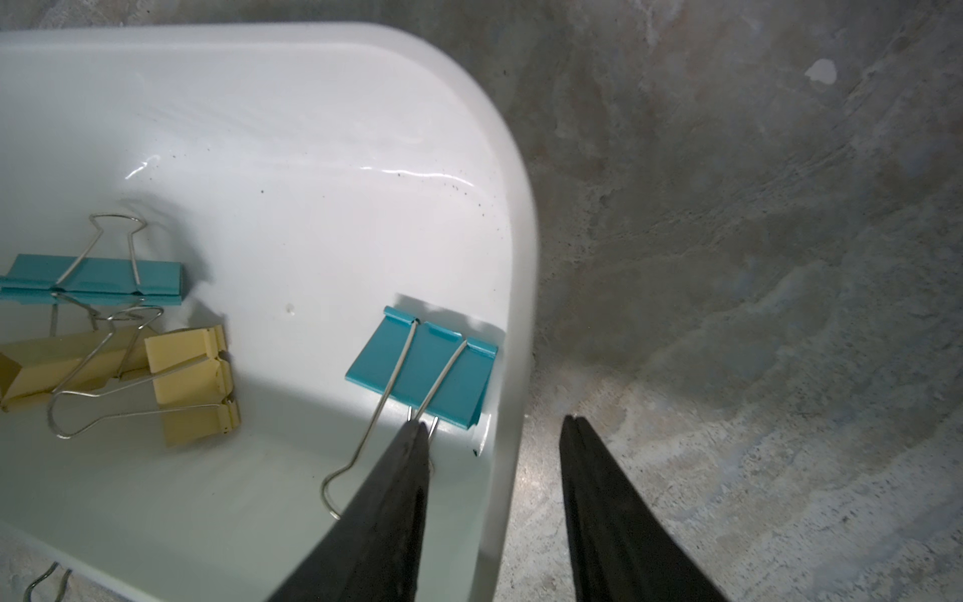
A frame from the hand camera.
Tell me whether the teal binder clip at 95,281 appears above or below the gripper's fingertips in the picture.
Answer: Above
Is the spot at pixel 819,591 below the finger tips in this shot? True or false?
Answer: True
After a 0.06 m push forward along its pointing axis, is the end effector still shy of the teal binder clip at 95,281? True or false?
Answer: True
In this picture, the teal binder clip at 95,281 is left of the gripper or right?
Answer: left
